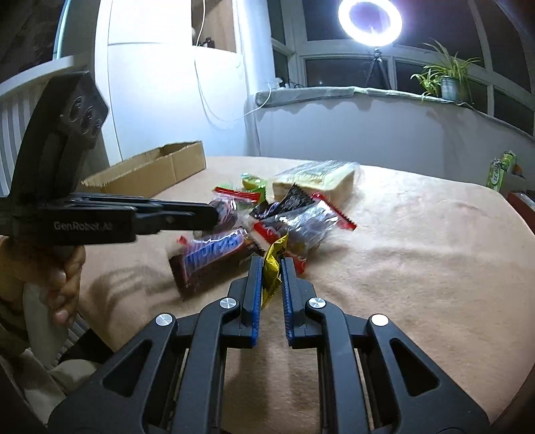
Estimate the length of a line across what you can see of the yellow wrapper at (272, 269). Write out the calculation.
True span: about 4.0 cm
Opposite edges: (268, 303), (276, 240)
Apparent span = sqrt((276 - 268)^2 + (303 - 240)^2) = 64 px
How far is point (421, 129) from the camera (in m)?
0.57
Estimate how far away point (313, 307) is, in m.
0.07
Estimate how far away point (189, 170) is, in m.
0.41
